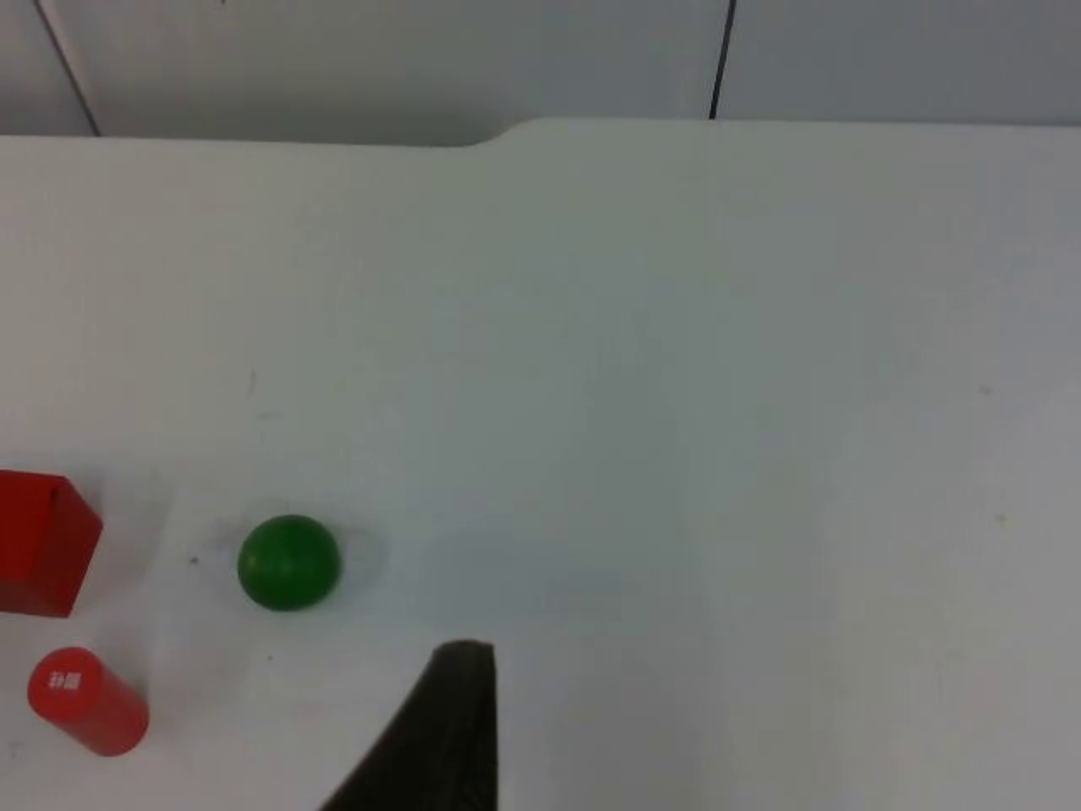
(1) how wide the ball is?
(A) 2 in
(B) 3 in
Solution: A
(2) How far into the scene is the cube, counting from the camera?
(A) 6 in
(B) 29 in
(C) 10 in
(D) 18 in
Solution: D
